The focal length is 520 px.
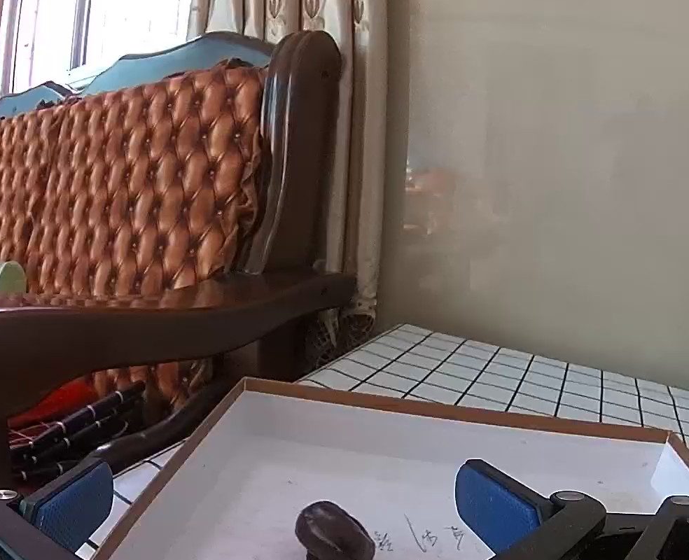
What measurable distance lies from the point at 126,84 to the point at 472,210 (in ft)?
1.984

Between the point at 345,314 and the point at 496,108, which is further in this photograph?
the point at 345,314

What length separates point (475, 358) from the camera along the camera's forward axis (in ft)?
2.026

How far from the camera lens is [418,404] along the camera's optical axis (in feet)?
1.167

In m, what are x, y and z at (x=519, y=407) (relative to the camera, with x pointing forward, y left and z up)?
(0.476, -0.171, -0.119)

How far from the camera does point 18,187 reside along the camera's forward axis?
882 millimetres

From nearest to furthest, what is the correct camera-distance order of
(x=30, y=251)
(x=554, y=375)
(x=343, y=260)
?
(x=554, y=375) → (x=343, y=260) → (x=30, y=251)

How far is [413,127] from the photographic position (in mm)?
732

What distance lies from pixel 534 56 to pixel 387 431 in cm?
55.3

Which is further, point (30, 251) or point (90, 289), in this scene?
point (30, 251)

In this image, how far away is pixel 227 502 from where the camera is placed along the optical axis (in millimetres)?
286

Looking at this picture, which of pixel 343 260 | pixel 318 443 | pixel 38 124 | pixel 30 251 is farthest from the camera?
pixel 38 124

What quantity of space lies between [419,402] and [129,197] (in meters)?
0.545

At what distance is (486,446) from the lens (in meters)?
0.345

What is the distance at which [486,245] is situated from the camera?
2.310 ft

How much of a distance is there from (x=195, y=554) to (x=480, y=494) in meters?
0.183

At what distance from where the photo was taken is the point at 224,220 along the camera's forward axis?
631mm

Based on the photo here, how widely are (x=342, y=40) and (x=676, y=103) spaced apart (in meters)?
0.468

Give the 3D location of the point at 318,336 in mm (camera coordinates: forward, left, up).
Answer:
(743, 37, -80)

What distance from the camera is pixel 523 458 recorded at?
342 mm

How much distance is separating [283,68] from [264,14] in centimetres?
18.8

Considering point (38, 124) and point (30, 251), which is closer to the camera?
point (30, 251)

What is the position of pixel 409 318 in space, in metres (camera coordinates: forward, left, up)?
(0.768, -0.096, -0.055)
